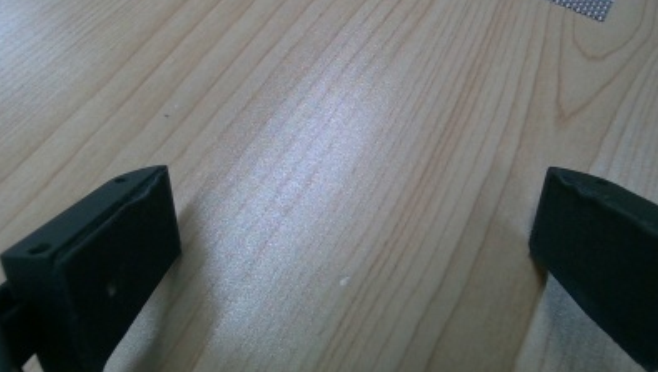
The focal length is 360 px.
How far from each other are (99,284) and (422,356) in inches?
2.78

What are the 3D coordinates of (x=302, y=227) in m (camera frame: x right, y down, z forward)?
(-0.007, 0.011, 0.098)

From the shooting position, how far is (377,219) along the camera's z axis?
0.100 m

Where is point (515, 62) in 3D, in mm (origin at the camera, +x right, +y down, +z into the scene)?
(63, -42, 120)

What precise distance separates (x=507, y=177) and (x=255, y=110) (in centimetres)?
7.8

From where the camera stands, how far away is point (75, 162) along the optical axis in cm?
10.5

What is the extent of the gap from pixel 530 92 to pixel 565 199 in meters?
0.054

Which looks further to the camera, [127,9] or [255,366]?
[127,9]

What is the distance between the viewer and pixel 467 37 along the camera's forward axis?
0.409 ft

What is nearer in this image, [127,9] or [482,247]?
[482,247]

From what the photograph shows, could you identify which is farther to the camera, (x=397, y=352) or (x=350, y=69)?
(x=350, y=69)

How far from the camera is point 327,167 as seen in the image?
105mm

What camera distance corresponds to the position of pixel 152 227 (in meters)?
0.075

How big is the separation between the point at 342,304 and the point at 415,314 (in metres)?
0.018

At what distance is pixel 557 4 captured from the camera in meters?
0.131

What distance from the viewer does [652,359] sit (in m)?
0.059

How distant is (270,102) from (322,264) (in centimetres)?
5.3

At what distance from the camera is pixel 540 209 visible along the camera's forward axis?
0.274 ft

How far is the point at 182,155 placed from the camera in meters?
0.106

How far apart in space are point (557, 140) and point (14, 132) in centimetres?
16.5

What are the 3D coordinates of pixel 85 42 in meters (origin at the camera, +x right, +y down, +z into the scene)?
(-0.083, -0.049, 0.122)
